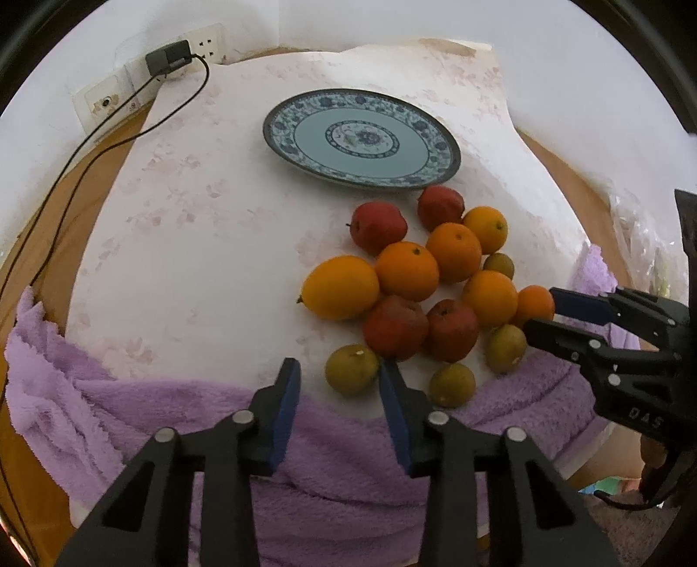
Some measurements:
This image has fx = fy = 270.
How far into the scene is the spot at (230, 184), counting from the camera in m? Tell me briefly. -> Close to 0.178 m.
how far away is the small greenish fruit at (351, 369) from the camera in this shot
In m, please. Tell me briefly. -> Roughly 0.112 m from the viewpoint.
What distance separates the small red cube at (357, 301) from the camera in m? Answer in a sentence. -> No small red cube in view, so I can't say.
